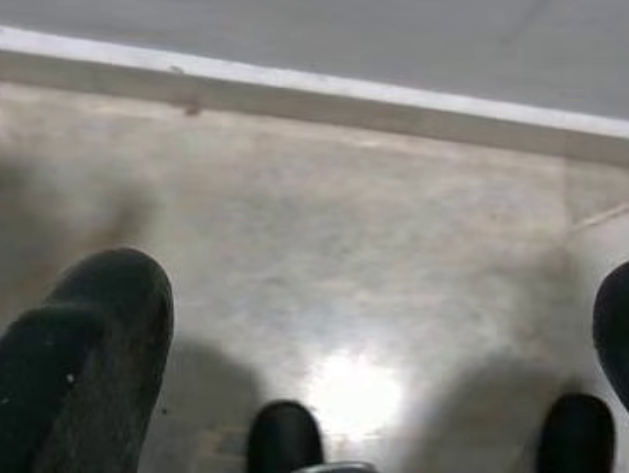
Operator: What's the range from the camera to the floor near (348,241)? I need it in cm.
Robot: 67.0 cm
